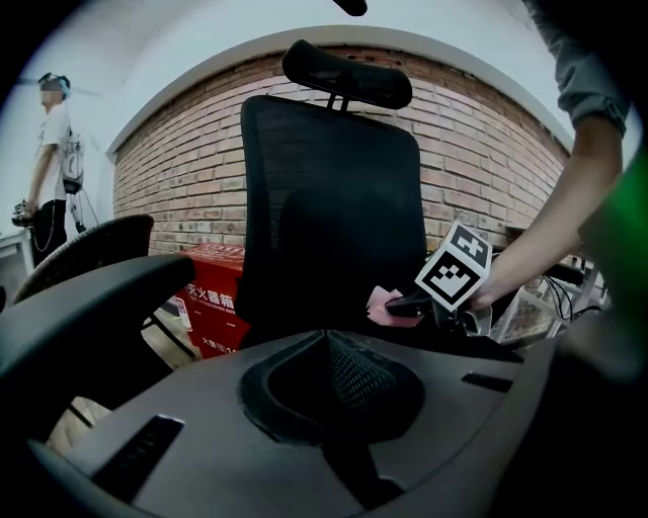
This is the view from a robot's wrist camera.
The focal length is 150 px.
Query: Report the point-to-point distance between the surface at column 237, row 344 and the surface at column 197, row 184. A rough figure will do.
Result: About 74 centimeters
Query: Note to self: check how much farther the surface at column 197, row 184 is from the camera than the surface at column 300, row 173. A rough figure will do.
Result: About 26 centimeters
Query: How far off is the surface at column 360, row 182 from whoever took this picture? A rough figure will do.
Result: About 35 centimeters
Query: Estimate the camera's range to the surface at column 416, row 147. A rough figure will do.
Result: About 42 centimeters
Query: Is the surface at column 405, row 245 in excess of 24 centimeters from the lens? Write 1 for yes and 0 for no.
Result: 1
